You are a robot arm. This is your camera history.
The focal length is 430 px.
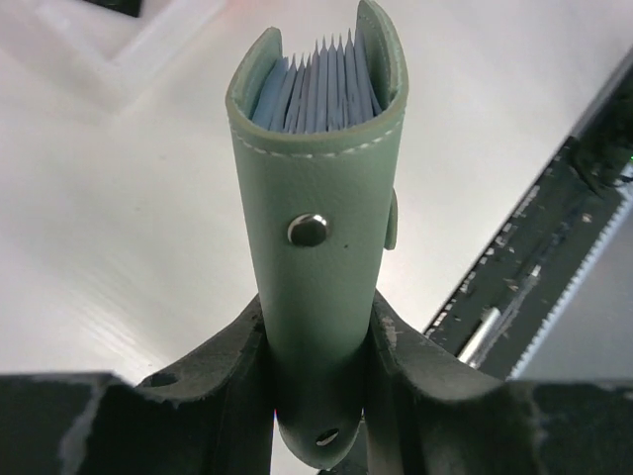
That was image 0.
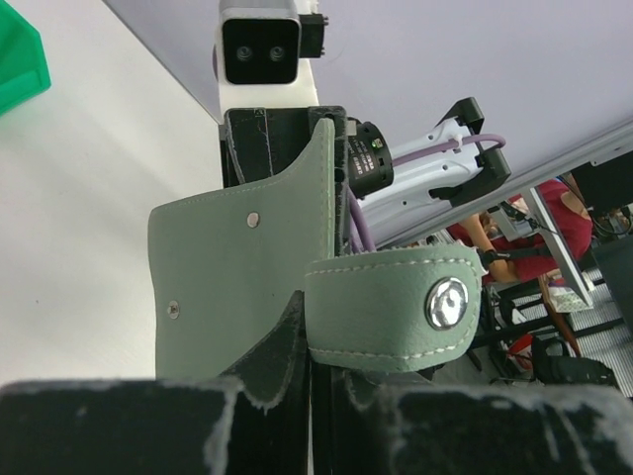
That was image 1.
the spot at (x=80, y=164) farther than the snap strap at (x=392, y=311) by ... 47 centimeters
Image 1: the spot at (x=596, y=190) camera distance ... 95 centimeters
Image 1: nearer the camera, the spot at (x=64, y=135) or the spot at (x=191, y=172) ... the spot at (x=64, y=135)
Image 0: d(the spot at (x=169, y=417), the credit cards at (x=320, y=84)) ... 6 centimeters
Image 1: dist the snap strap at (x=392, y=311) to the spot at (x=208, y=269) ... 13 centimeters
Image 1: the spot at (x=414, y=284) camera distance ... 8 centimeters
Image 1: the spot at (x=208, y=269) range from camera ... 19 centimeters
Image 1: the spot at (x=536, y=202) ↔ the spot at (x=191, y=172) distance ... 80 centimeters
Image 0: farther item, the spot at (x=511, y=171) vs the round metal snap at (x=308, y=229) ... the spot at (x=511, y=171)
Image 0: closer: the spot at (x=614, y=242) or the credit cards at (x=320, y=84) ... the credit cards at (x=320, y=84)
